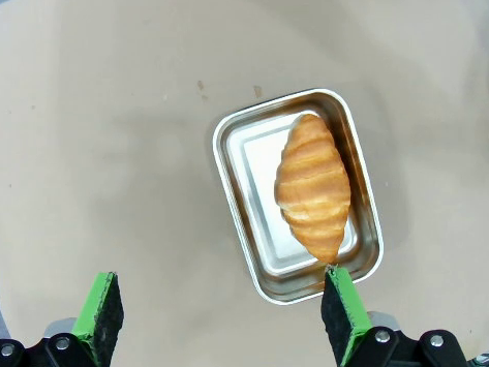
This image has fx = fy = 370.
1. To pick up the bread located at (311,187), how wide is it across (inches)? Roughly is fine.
around 3in
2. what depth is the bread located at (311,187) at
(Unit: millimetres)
around 330mm
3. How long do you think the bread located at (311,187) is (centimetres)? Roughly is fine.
around 14cm
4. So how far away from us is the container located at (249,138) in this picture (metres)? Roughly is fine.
around 0.37m
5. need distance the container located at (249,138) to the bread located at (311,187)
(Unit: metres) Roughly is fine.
around 0.08m
